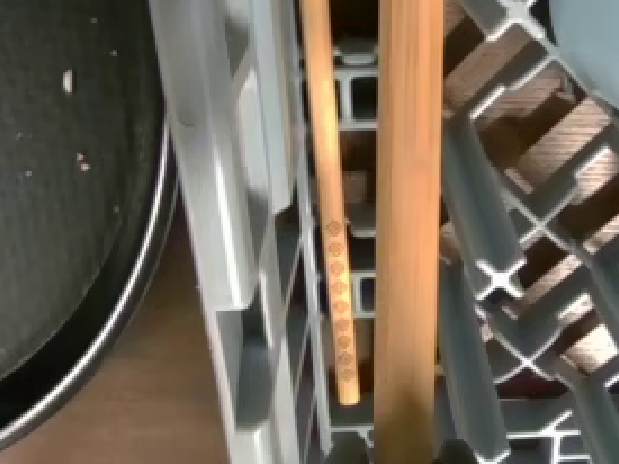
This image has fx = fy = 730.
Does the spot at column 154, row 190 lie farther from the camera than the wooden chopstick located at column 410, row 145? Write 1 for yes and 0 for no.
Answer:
1
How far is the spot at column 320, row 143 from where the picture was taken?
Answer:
Relative to the camera, the spot at column 320, row 143 sits at a depth of 19.6 cm.
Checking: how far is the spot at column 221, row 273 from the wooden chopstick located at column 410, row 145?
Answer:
The distance separating the spot at column 221, row 273 and the wooden chopstick located at column 410, row 145 is roughly 6.5 cm.
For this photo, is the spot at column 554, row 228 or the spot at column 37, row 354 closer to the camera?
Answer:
Of the spot at column 554, row 228 and the spot at column 37, row 354, nearest the camera position is the spot at column 554, row 228.
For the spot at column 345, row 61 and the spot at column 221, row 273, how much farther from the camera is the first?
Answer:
Subtracting the depth of the spot at column 221, row 273 from that of the spot at column 345, row 61 gives 6.7 cm.
